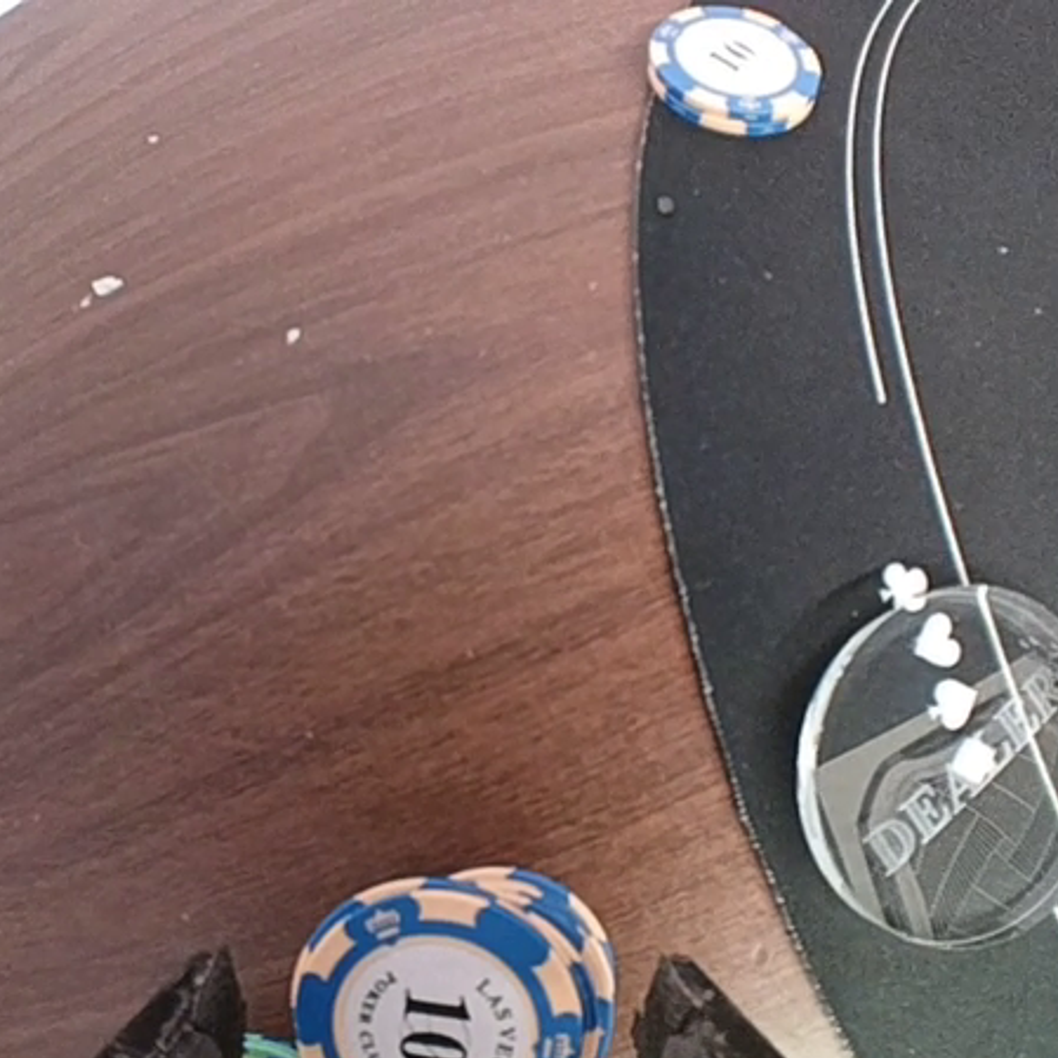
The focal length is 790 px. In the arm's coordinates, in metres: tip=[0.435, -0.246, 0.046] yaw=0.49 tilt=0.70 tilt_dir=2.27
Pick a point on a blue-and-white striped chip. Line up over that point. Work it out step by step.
Blue-and-white striped chip: pixel (736, 64)
Where the gripper would land: (444, 994)
Gap right in the image ~ 0.065 m
Gap up in the image ~ 0.179 m
Image right, in the arm's axes = (cos(yaw), sin(yaw)) = (cos(0.49), sin(0.49)) = (0.882, 0.471)
Image up, in the arm's axes = (-sin(yaw), cos(yaw)) = (-0.471, 0.882)
Move = gap right * image right + gap up * image up = 0.065 * (0.882, 0.471) + 0.179 * (-0.471, 0.882) = (-0.027, 0.188) m
Target = tip + move = (0.435, -0.246) + (-0.027, 0.188) = (0.408, -0.058) m
Distance to move = sqrt((-0.027)**2 + 0.188**2) = 0.190 m
Lined up before moving (within 0.02 m)? 0.190 >= 0.02, so no
